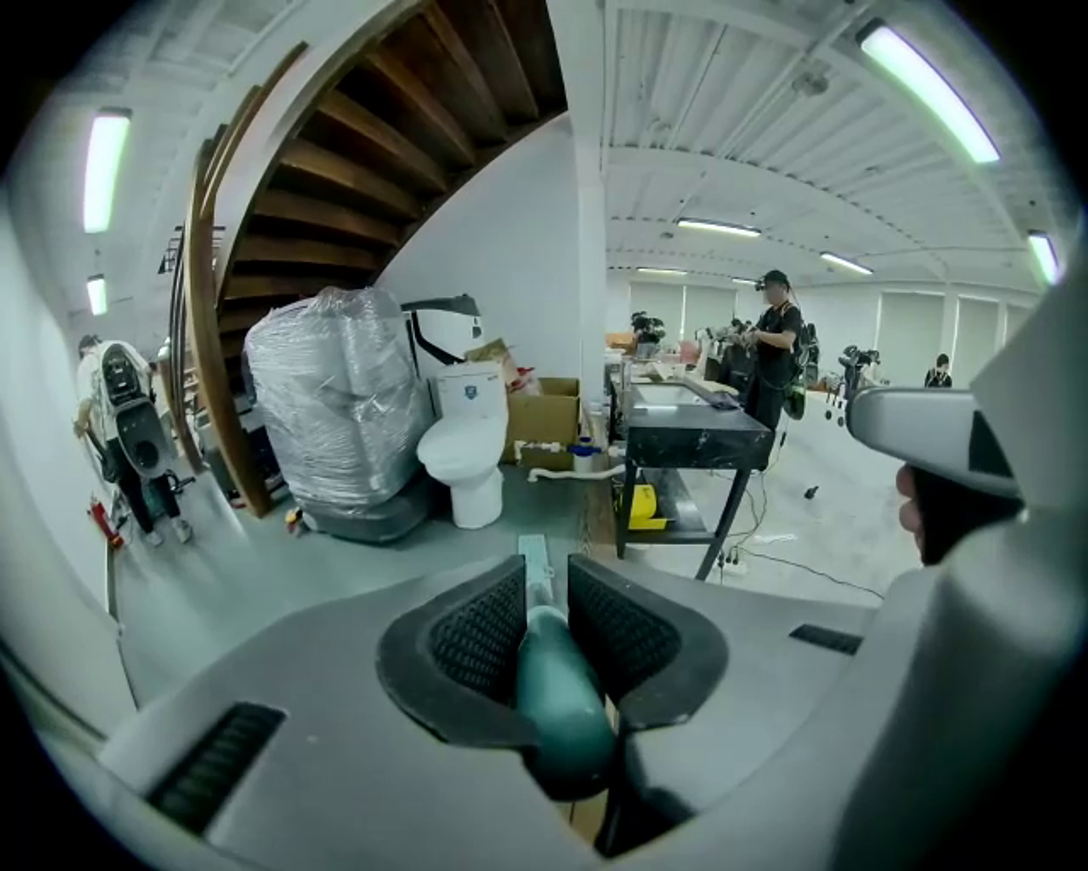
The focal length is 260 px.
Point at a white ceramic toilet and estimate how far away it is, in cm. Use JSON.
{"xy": [459, 451], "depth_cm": 106.6}
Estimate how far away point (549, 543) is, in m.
1.18
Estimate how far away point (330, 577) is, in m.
0.93
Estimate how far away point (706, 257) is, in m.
4.64
